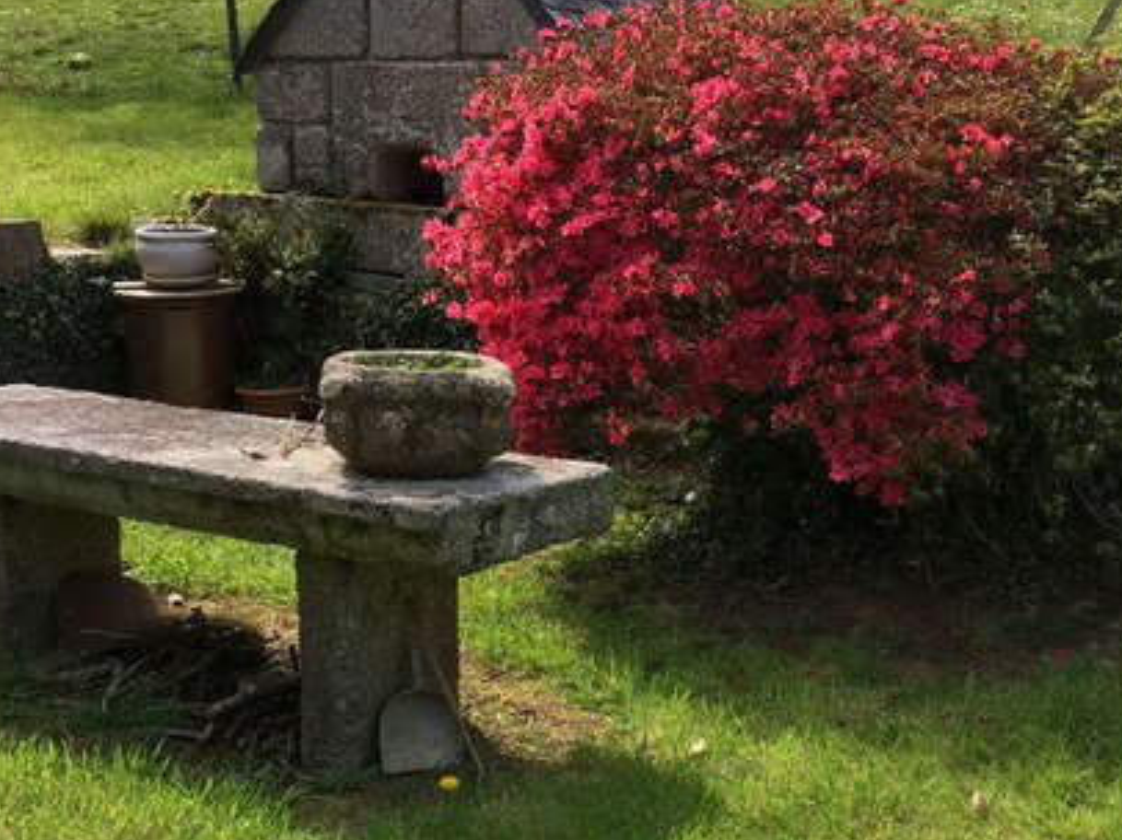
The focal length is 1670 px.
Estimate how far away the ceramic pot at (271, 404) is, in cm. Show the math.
Endpoints: (236, 400), (307, 400)
Physical size ~ 35.7 cm
Size in the image = 307 - 236 = 71 px
Depth = focal length * physical size / size in the image = 1670 * 35.7 / 71 = 839.7 cm
